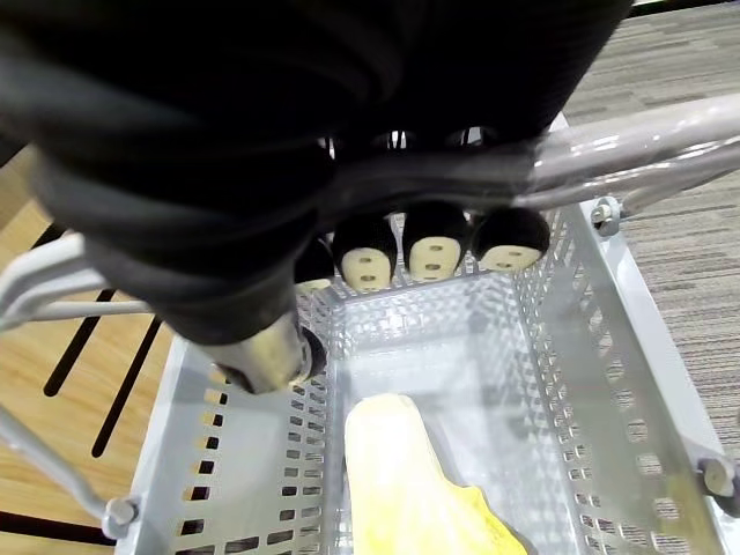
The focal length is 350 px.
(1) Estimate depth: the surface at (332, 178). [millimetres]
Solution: 68 millimetres.
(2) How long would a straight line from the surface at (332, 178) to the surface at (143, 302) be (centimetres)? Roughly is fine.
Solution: 4 centimetres.
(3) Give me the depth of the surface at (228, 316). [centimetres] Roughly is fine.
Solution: 7 centimetres.
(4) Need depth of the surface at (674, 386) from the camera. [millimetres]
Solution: 128 millimetres.
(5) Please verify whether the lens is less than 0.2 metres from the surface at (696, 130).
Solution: Yes.
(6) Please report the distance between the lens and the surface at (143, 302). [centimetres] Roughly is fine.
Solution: 6 centimetres.
